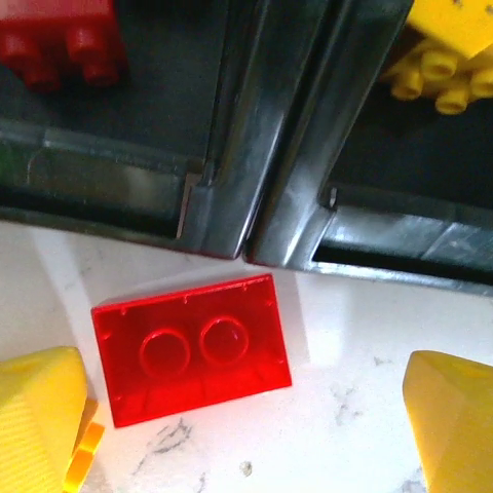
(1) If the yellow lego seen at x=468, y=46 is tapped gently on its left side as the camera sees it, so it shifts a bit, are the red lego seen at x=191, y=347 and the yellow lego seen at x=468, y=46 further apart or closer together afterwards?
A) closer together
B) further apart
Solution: B
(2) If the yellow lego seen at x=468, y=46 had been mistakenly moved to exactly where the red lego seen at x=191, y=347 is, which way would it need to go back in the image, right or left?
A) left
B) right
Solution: B
